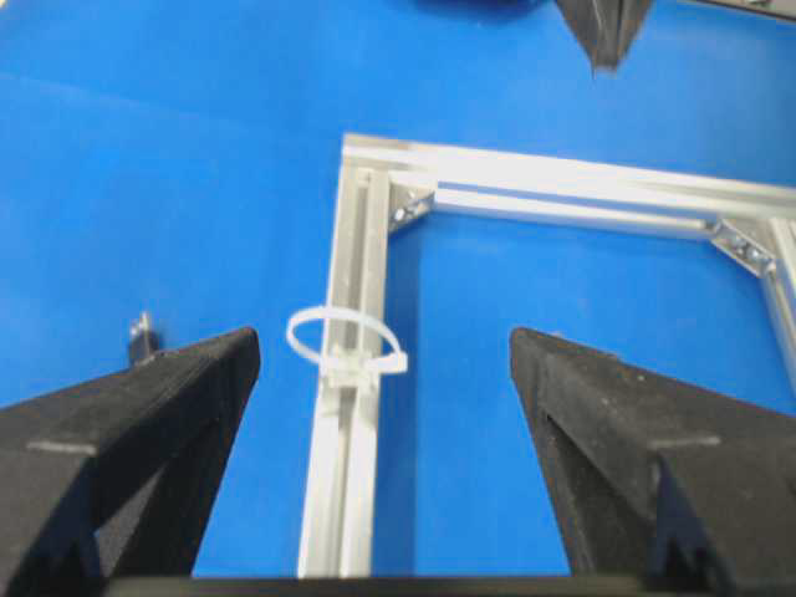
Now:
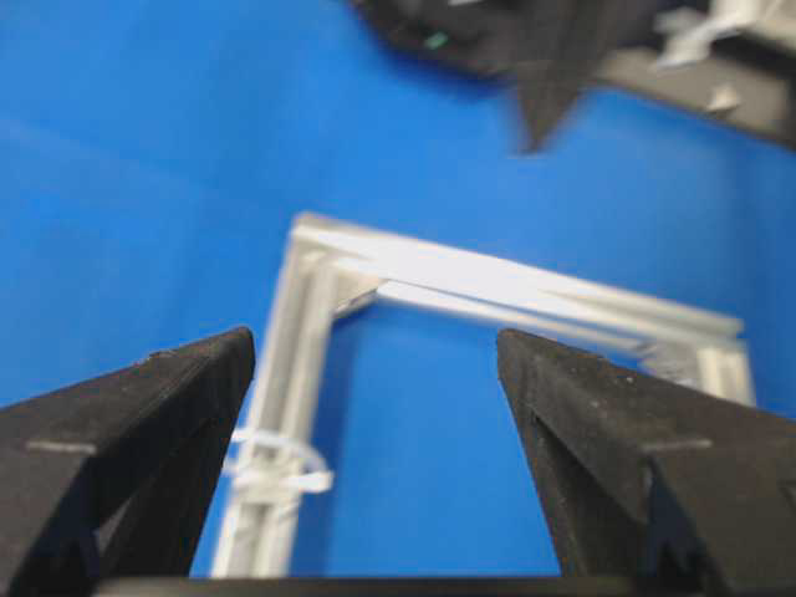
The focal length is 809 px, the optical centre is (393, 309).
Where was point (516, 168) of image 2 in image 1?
[559, 76]
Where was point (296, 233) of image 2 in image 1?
[347, 152]
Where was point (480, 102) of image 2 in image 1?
[516, 20]
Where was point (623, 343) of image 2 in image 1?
[687, 224]
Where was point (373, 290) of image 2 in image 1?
[430, 197]
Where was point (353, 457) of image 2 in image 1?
[428, 353]
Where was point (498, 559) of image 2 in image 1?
hidden
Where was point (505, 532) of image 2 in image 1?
hidden
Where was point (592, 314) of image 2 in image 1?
[653, 197]
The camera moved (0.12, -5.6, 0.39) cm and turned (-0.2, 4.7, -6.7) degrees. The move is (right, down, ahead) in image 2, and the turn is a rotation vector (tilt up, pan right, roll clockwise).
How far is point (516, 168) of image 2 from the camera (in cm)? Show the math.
Same point in image 1: (559, 76)
Lens distortion: small
Without the rotation = (559, 76) rotated by (0.2, -4.7, 6.7) degrees = (517, 93)
Parallax in y = 93 − 168 = -75 px
Pixels from centre = 93 − 309 = -216 px
Depth = (focal length × move down − pixels from centre × move ahead) ÷ parallax = (809 × (-5.6) − (-216) × 0.39) ÷ (-75) = (-4530.4 − (-84.24)) ÷ (-75) = -4446.16 ÷ (-75) = 59.3 cm
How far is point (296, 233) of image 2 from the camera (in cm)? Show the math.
Same point in image 1: (347, 152)
Lens distortion: small
Without the rotation = (347, 152) rotated by (0.2, -4.7, 6.7) degrees = (299, 140)
Parallax in y = 140 − 233 = -93 px
Pixels from centre = 140 − 309 = -169 px
Depth = (focal length × move down − pixels from centre × move ahead) ÷ parallax = (809 × (-5.6) − (-169) × 0.39) ÷ (-93) = (-4530.4 − (-65.91)) ÷ (-93) = -4464.49 ÷ (-93) = 48.0 cm
